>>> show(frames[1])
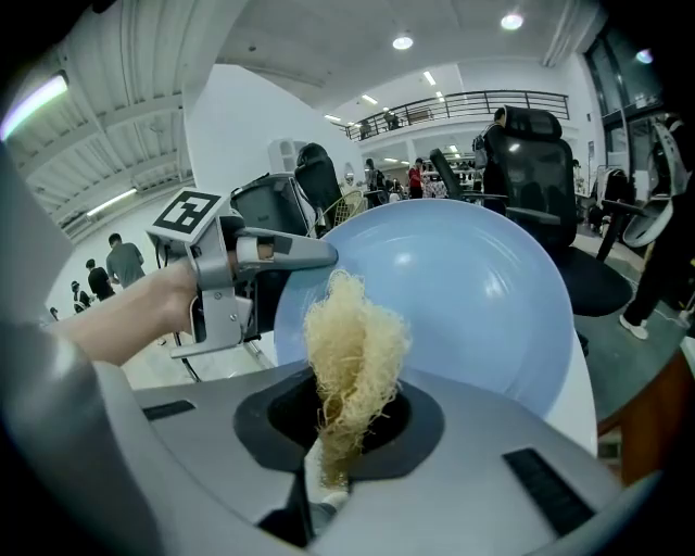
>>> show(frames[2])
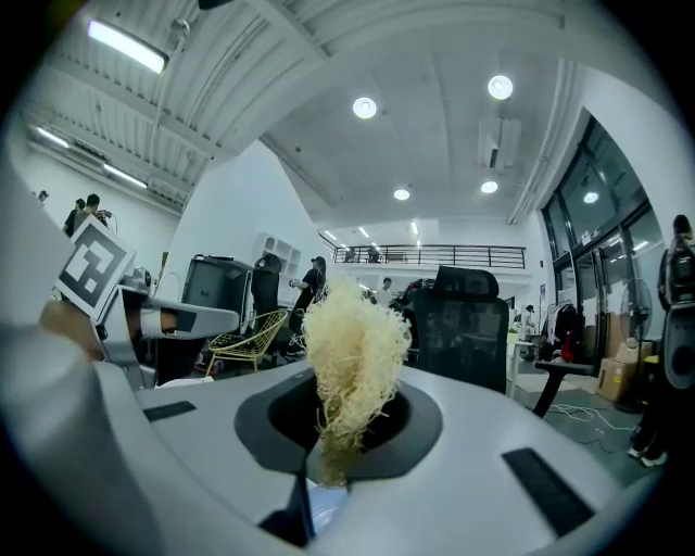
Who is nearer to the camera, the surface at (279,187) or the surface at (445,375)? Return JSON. {"result": "surface at (445,375)"}
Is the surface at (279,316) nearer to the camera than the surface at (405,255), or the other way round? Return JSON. {"result": "surface at (279,316)"}
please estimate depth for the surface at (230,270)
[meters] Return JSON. {"result_m": 1.32}
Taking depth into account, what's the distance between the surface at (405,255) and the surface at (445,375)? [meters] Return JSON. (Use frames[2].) {"result_m": 5.77}
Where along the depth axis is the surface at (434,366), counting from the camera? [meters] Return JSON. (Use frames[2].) {"result_m": 0.58}
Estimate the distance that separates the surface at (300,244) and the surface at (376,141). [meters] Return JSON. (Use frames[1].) {"result_m": 6.54}
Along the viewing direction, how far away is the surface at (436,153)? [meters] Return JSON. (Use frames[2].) {"result_m": 3.84}
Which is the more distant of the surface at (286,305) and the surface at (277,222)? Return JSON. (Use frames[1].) {"result": "surface at (277,222)"}
